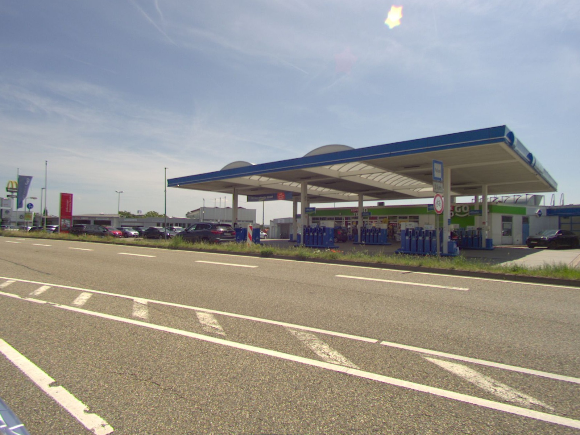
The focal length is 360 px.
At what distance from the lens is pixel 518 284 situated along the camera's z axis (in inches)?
310

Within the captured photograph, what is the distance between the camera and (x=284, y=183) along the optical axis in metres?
33.8

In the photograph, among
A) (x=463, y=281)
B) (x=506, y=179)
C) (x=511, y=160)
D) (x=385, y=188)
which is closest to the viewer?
(x=463, y=281)

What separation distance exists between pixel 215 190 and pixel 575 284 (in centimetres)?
3017

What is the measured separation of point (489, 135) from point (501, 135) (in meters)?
0.44

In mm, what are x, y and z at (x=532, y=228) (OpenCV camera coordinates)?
(23182, 1058, 35803)

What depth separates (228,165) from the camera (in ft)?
88.9

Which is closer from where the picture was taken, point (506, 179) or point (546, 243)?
point (506, 179)

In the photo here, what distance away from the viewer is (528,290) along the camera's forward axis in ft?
23.9

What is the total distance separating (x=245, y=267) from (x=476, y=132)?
11.8 metres

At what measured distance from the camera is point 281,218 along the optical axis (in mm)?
59511

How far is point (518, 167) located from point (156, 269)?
835 inches

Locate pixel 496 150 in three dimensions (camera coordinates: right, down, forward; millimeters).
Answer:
(9740, -3078, 17619)

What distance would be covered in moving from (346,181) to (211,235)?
1257 cm

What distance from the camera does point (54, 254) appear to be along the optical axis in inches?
634

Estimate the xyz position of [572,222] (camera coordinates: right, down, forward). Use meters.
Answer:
(26.37, 0.44, 35.13)

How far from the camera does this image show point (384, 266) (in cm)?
1085

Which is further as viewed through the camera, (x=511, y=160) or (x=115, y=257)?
(x=511, y=160)

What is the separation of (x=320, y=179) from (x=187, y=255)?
13.9 metres

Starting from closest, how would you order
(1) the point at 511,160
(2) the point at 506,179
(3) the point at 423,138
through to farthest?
1. (3) the point at 423,138
2. (1) the point at 511,160
3. (2) the point at 506,179

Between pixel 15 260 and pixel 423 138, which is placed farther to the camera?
pixel 423 138

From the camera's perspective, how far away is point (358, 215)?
34602 mm

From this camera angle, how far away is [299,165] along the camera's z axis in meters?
22.2
